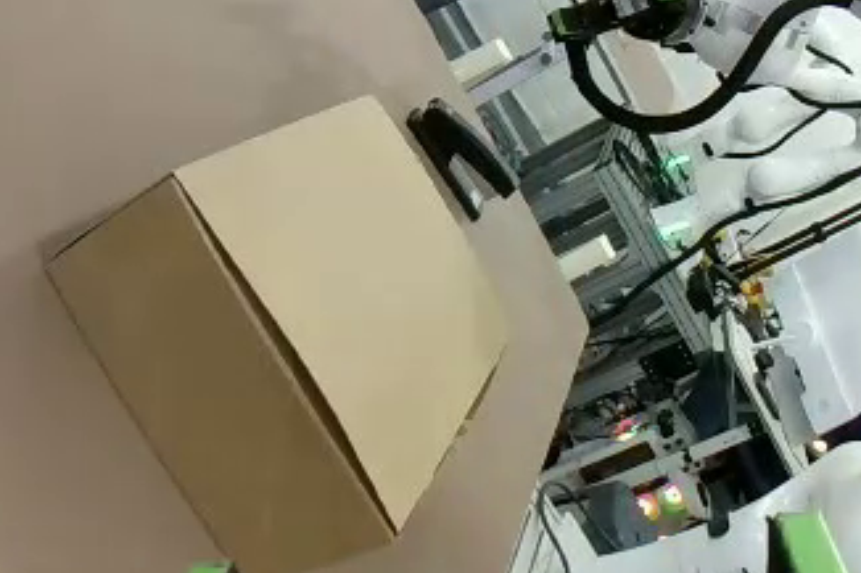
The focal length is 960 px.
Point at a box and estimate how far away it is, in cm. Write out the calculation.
Position in the image: (286, 310)
Edges: (199, 162), (411, 509)
Size in the image = sqrt((411 - 199)^2 + (509 - 162)^2) = 407 px
True size: about 17.6 cm
Distance = focal length * true size / size in the image = 960 * 17.6 / 407 = 41.5 cm
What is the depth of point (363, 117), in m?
0.558
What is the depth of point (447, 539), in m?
0.614
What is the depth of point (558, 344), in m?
0.982
